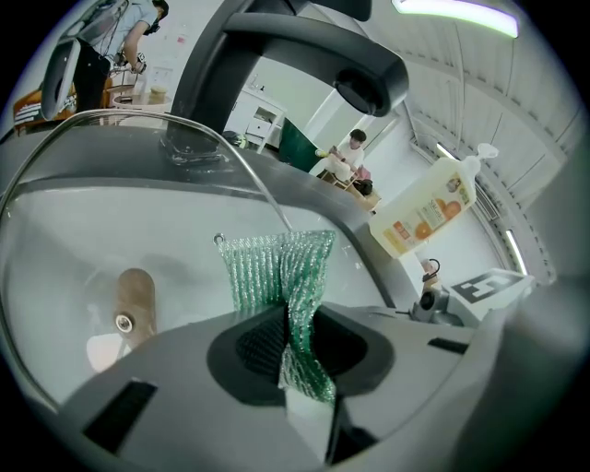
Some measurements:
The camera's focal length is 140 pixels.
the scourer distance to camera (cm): 10.1
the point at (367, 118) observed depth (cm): 231.0
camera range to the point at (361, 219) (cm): 28.0
